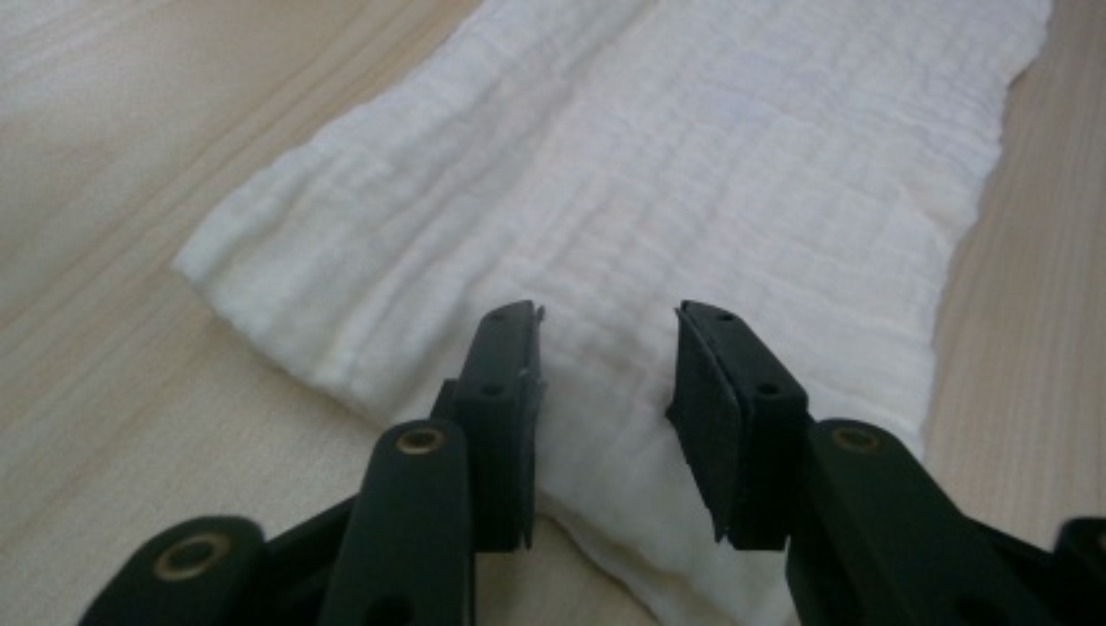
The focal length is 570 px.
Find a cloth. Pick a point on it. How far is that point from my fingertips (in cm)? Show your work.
Where the fingertips would meet: pixel (601, 350), depth ≈ 11.4 cm
Cloth: pixel (635, 155), depth ≈ 13.8 cm
Ahead = object depth − fingertip depth = 13.8 − 11.4 = 2.4 cm
Right of the fingertips ≈ 1.0 cm
Down from the fingertips ≈ -4.6 cm
Distance = √(ahead² + right² + down²) = √(2.4² + 1.0² + (-4.6)²) = 5.3 cm
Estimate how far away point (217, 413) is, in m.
0.10
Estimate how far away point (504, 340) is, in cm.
8.3
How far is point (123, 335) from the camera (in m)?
0.10
